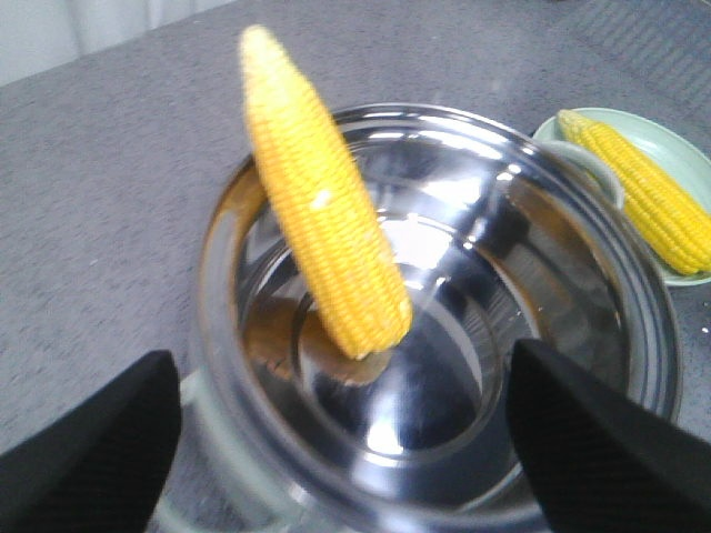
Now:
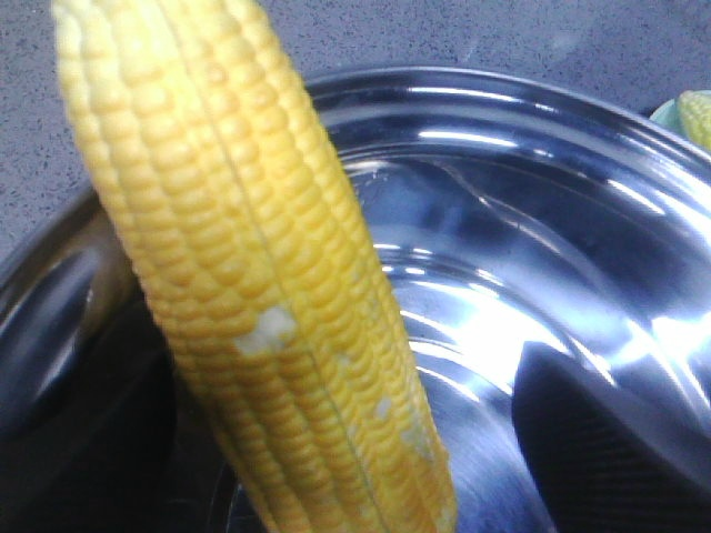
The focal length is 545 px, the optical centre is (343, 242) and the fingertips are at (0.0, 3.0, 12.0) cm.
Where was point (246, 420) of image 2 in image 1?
[313, 240]
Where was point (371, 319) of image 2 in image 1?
[359, 199]
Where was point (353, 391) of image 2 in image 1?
[355, 227]
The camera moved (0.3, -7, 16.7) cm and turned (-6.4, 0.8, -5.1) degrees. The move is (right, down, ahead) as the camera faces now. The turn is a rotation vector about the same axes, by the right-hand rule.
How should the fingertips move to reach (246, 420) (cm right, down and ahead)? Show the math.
Match in image 1: (313, 240)
Lens distortion: small
Corrected for the turn = (313, 240) rotated by (6.4, -0.8, 5.1) degrees = (308, 176)
Disparity in y = 176 - 420 = -244 px
Pixels from centre = 176 - 242 = -66 px
Depth = (focal length * move down - pixels from centre * move ahead) / disparity = (545 * (-7) - (-66) * 16.7) / (-244) = (-3815 - (-1102.2)) / (-244) = -2712.8 / (-244) = 11.1 cm
Right of the camera = (x - centre x) * depth / focal length = (246 - 343) * 11.1 / 545 = -2.0 cm
Down from the camera = (y - centre y) * depth / focal length = (420 - 242) * 11.1 / 545 = 3.6 cm
From the fingertips = (right, down, depth) - fingertips = (-2.0, 3.6, 11.1) - (0.0, 3.0, 12.0) = (-2.0, 0.6, -0.9) cm
Would the fingertips close on that exact spot? maybe
